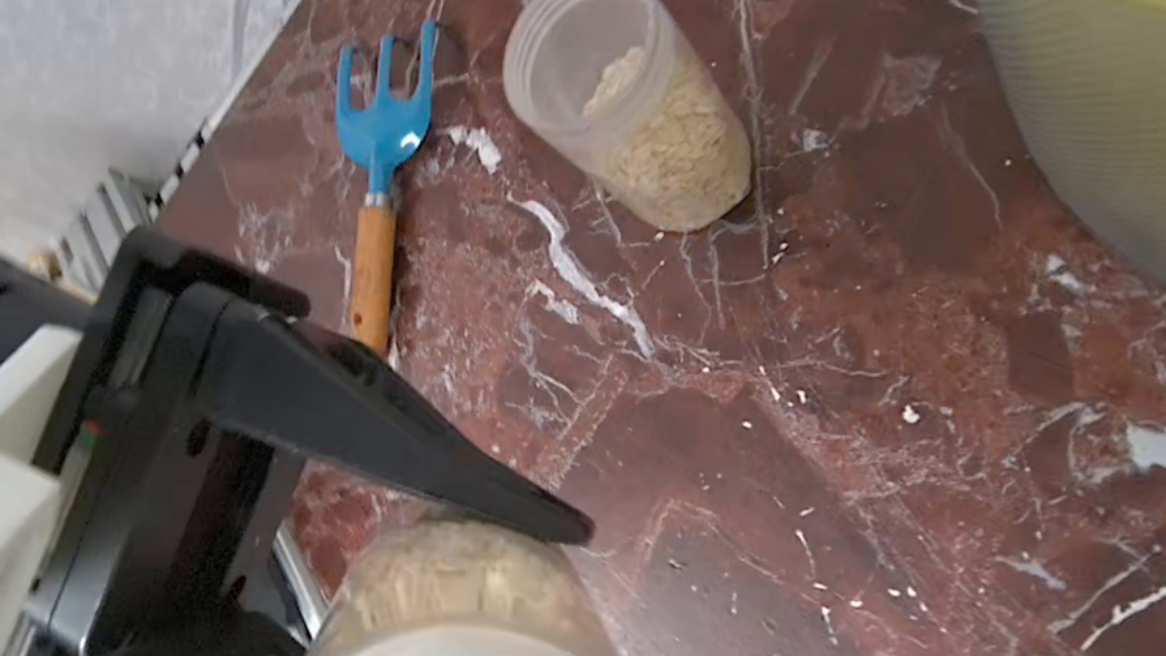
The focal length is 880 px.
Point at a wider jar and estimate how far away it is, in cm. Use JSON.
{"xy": [612, 91], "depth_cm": 34.3}
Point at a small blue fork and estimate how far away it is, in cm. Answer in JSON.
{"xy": [386, 129], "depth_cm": 53.0}
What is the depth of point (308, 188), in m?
0.593
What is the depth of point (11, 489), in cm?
11.3
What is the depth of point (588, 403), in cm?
43.7
